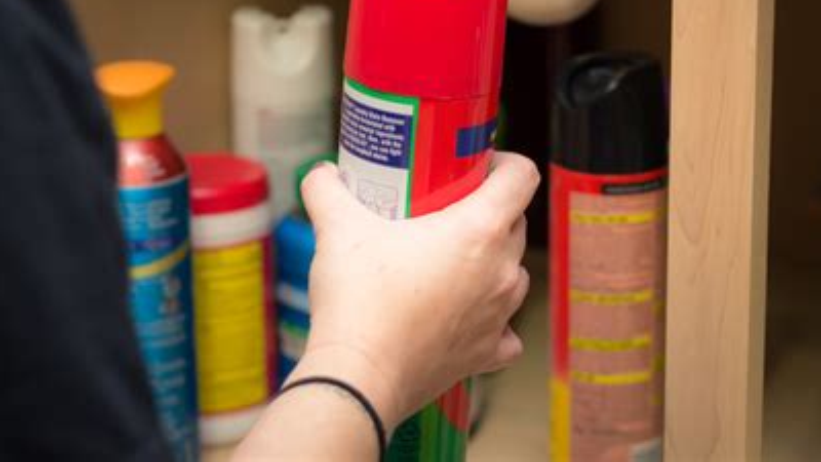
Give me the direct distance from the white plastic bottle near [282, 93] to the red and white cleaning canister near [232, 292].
About 14 centimeters
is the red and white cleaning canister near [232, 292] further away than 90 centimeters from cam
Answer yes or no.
Yes
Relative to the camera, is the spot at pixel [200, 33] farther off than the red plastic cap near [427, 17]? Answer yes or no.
Yes
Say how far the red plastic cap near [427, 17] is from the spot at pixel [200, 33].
About 46 centimeters
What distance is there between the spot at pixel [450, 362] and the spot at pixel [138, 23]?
About 45 centimeters
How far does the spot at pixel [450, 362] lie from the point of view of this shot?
About 101 centimeters
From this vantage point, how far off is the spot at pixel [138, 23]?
About 138 centimeters
